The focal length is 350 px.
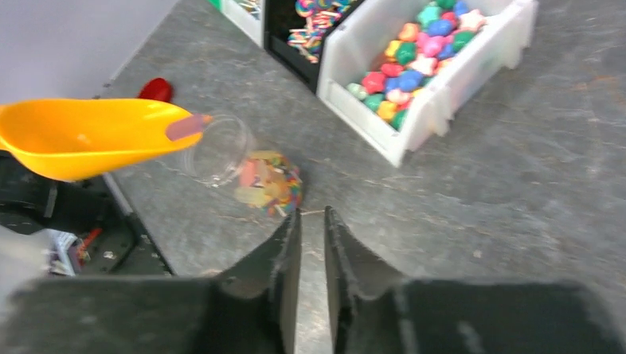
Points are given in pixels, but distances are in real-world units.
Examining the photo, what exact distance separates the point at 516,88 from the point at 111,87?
626 mm

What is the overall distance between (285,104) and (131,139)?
20.6cm

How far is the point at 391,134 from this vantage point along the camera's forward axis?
0.294 metres

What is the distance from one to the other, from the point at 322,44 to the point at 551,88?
208 millimetres

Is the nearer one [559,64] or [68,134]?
[68,134]

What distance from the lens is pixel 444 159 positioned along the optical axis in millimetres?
313

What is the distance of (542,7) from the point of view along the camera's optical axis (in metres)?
0.325

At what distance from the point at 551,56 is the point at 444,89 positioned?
0.132 meters

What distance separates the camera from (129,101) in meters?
0.249

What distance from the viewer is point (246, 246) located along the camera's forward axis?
37.0 cm

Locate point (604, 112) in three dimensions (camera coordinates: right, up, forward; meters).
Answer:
(0.234, 0.052, 0.272)

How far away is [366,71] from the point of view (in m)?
0.366

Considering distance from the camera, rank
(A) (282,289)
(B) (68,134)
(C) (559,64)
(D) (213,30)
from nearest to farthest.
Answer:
(A) (282,289), (B) (68,134), (C) (559,64), (D) (213,30)

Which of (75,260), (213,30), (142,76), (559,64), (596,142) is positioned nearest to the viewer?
(596,142)

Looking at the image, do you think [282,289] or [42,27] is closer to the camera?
[282,289]

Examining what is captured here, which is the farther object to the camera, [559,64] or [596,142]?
[559,64]

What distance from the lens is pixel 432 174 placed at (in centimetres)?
31.3

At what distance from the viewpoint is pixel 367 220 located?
12.72 inches

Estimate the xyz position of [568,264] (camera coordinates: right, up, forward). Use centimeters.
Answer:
(18.6, -6.4, 24.7)

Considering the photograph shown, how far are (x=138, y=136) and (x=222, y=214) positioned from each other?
6.61 inches

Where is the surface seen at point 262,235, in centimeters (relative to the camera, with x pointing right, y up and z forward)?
(-5.4, -6.3, 36.6)

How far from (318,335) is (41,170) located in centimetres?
24.4

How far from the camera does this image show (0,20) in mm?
548
